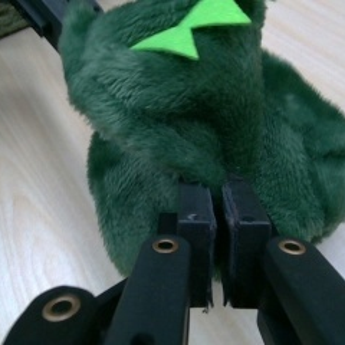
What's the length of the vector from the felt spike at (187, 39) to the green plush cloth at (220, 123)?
0.024 meters

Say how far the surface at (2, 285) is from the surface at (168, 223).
0.137 meters

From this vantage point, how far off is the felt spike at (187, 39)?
0.081 meters

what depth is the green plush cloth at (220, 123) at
0.089 meters

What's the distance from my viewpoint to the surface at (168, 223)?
0.084 meters

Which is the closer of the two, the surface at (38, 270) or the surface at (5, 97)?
the surface at (38, 270)

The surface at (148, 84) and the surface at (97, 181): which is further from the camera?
the surface at (97, 181)

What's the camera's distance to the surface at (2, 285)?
0.173 meters

